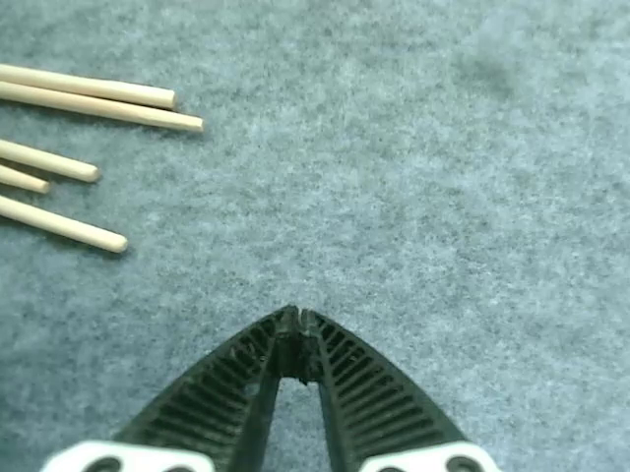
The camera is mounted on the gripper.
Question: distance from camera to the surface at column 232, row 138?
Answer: about 15.1 centimeters

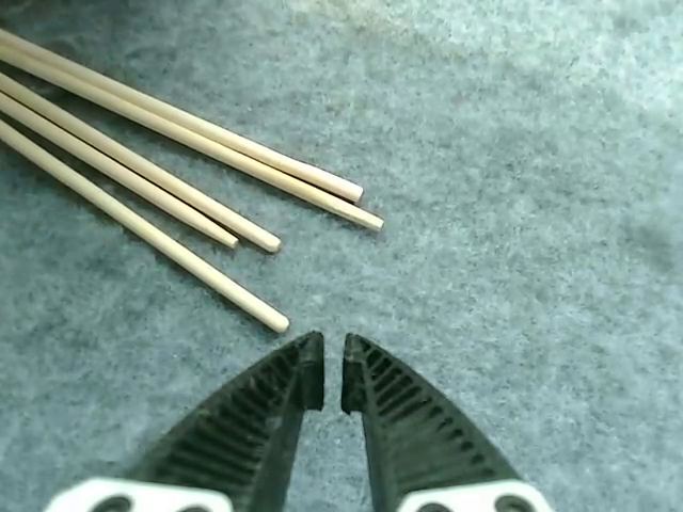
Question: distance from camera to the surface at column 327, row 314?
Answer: about 16.5 centimeters

